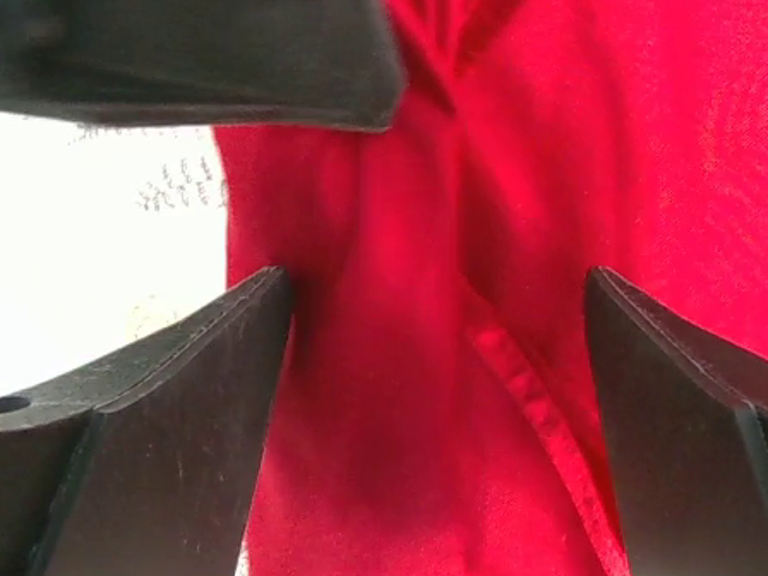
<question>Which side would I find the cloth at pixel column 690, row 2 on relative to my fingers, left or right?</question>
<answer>Looks like right.</answer>
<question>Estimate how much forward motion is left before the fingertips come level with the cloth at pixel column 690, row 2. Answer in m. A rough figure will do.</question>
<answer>Still 0.04m.</answer>
